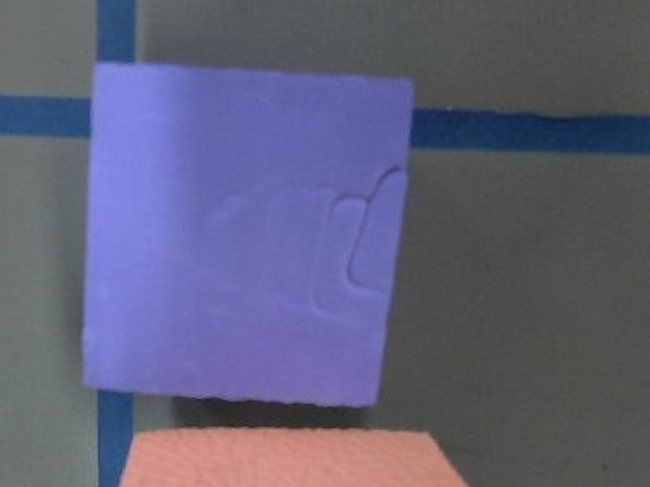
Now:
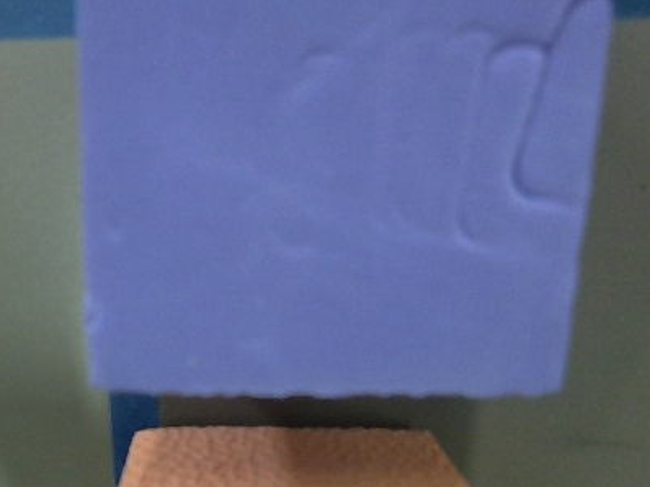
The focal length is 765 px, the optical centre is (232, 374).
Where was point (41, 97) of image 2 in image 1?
[62, 177]
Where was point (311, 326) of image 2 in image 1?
[222, 355]
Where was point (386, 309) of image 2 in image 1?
[268, 348]
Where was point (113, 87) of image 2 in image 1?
[109, 206]
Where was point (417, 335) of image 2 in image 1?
[287, 365]
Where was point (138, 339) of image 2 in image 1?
[115, 357]
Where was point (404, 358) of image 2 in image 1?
[279, 379]
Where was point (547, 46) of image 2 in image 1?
[368, 199]
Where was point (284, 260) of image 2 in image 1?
[207, 315]
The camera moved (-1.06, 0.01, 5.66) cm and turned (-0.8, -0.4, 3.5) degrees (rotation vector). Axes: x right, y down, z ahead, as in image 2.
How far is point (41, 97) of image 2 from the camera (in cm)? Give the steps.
Match in image 1: (62, 177)
Lens distortion: small
With the camera's turn undone = (62, 177) rotated by (0.8, 0.4, -3.5) degrees = (55, 177)
Shift in y = 177 - 97 = 80 px
Pixels from centre = 177 - 374 = -197 px
Depth = (focal length * move down - pixels from centre * move ahead) / shift = (765 * 0.01 - (-197) * 5.66) / 80 = (7.65 - (-1115.02)) / 80 = 1122.67 / 80 = 14.0 cm
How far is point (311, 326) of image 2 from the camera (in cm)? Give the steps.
Match in image 1: (222, 355)
Lens distortion: small
With the camera's turn undone = (222, 355) rotated by (0.8, 0.4, -3.5) degrees = (226, 345)
Shift in x = 226 - 311 = -85 px
Pixels from centre = 226 - 232 = -6 px
Depth = (focal length * move right - pixels from centre * move ahead) / shift = (765 * (-1.06) - (-6) * 5.66) / (-85) = (-810.9 - (-33.96)) / (-85) = -776.94 / (-85) = 9.1 cm
